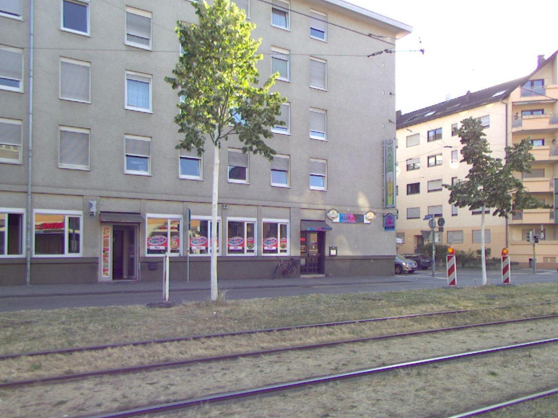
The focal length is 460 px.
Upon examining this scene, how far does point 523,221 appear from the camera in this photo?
44.7 metres

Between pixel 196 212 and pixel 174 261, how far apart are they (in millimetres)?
2474

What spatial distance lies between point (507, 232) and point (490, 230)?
61.6 inches

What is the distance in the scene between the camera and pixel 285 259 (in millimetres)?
24019

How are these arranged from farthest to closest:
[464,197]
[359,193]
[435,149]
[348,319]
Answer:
[435,149] → [359,193] → [464,197] → [348,319]

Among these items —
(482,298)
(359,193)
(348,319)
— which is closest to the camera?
(348,319)

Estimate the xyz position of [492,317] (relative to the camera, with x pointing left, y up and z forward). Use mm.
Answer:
(-4470, -2199, 9640)

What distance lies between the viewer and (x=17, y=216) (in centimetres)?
1787

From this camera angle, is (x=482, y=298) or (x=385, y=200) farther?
(x=385, y=200)

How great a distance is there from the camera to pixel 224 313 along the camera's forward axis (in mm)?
9310

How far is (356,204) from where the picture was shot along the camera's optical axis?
27.0 m

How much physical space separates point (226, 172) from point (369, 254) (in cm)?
1031

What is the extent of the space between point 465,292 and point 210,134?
8745 millimetres

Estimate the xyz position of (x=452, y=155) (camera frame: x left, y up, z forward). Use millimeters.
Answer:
(-18517, 5517, 50044)

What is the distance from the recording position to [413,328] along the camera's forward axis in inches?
328

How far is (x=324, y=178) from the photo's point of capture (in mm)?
25861

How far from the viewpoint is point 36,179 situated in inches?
698

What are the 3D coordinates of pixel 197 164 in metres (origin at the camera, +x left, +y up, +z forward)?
(3.89, 2.01, 21.80)

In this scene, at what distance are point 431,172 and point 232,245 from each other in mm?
35731

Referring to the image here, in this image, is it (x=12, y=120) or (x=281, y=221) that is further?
(x=281, y=221)

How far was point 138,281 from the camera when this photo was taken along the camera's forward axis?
19.0 metres

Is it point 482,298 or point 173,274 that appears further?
point 173,274

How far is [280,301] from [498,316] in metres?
4.88
